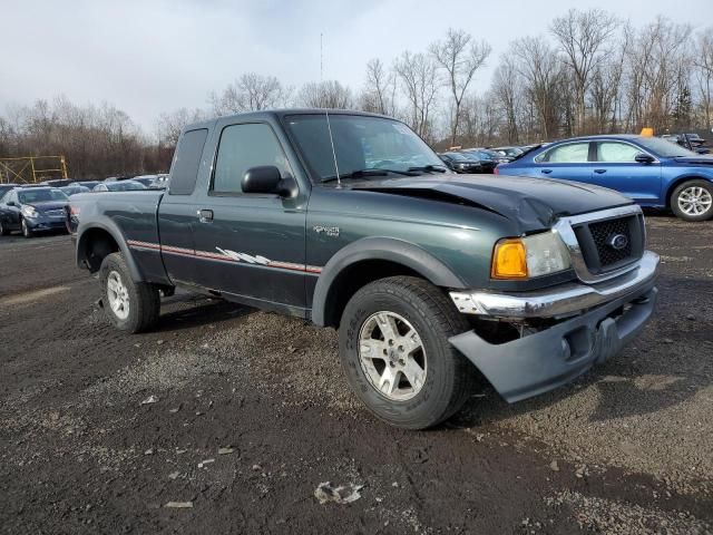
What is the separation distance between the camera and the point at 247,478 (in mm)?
2791

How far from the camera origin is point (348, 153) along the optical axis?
387cm

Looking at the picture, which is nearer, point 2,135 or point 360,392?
point 360,392

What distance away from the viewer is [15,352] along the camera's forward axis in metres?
5.07

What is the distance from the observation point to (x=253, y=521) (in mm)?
2453

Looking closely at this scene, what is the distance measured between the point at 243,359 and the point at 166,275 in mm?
1060

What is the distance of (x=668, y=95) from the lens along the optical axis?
196 feet

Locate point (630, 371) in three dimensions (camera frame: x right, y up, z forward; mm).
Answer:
(1866, -711, 3711)

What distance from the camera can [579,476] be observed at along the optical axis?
263 centimetres

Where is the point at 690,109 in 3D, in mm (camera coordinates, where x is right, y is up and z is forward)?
(42097, 19889, 68625)

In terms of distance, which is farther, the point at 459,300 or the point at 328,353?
the point at 328,353

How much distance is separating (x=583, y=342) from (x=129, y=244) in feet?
13.3

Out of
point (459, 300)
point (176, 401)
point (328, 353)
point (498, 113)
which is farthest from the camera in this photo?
point (498, 113)

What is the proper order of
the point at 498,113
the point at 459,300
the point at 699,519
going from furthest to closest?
the point at 498,113 → the point at 459,300 → the point at 699,519

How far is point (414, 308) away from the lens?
9.57ft

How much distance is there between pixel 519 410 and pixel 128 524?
2220 mm

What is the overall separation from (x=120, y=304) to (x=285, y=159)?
9.19 ft

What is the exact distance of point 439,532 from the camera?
2.32 m

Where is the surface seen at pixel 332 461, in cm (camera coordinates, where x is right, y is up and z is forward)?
(-13, -103, 289)

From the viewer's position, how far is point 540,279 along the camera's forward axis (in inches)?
108

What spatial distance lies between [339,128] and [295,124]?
1.13 feet

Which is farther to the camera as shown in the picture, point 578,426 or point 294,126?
point 294,126

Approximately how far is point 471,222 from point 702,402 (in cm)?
185
